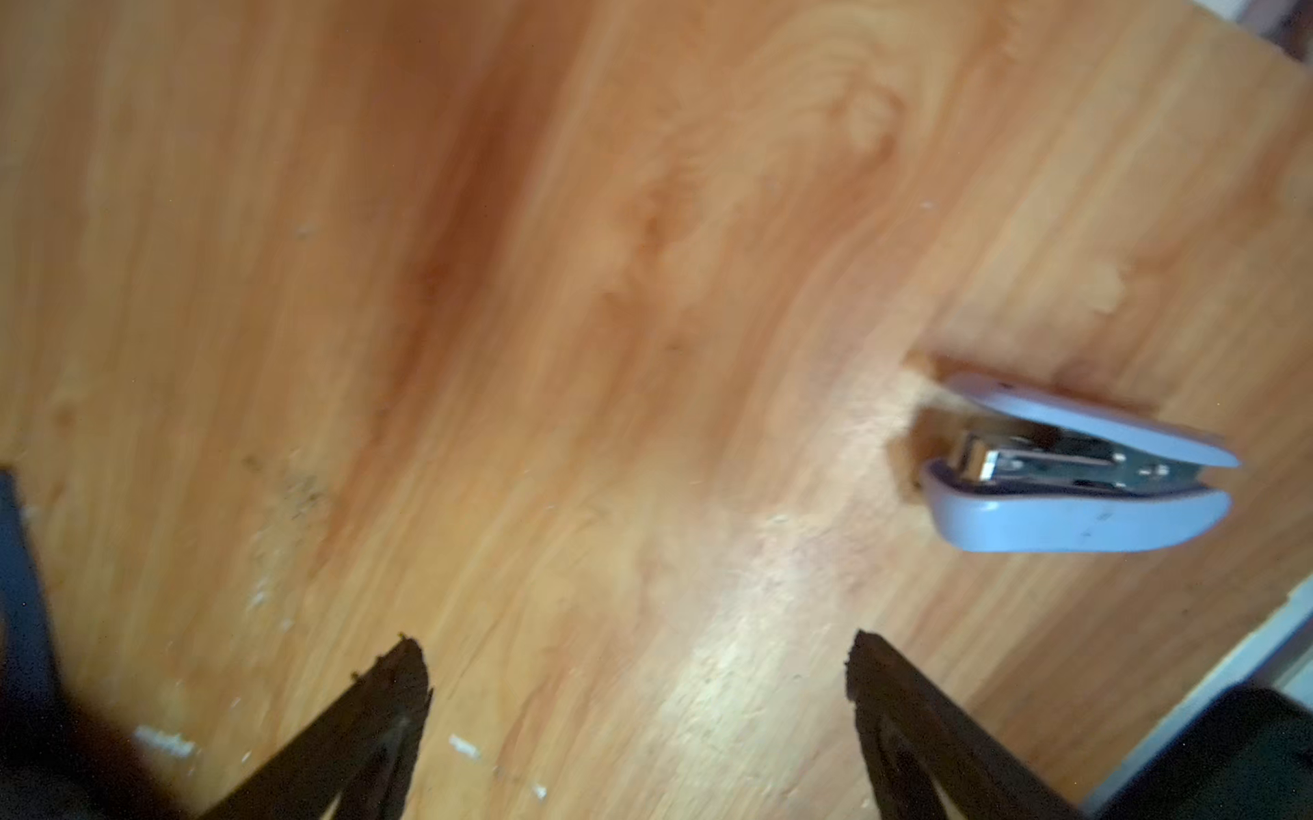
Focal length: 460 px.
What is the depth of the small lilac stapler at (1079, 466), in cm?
10.7
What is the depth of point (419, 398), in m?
0.15
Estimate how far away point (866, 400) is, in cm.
13.5
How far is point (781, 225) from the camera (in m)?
0.13
